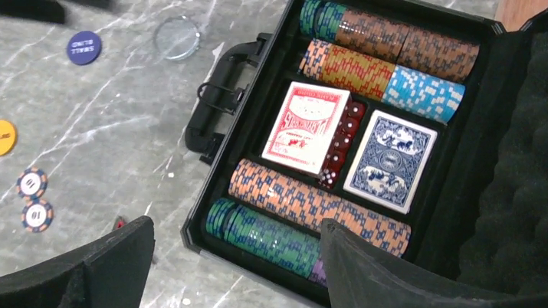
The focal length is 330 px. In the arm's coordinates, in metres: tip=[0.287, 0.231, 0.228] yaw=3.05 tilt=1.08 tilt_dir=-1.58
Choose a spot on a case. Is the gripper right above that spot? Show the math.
Case: at (522, 175)
Where the gripper would land: (272, 239)
Gap right in the image ≈ 0.201 m
Gap up in the image ≈ 0.045 m
Image right, in the arm's axes = (cos(yaw), sin(yaw)) = (cos(3.05), sin(3.05)) = (-0.996, 0.091)
Image up, in the arm's axes = (-sin(yaw), cos(yaw)) = (-0.091, -0.996)
Move = gap right × image right + gap up × image up = 0.201 × (-0.996, 0.091) + 0.045 × (-0.091, -0.996) = (-0.204, -0.027) m
New position = tip + move = (0.287, 0.231) + (-0.204, -0.027) = (0.083, 0.204) m
Distance to move = √((-0.204)² + (-0.027)²) = 0.206 m
Lined up (within 0.02 m)? 0.206 ≥ 0.02, so no
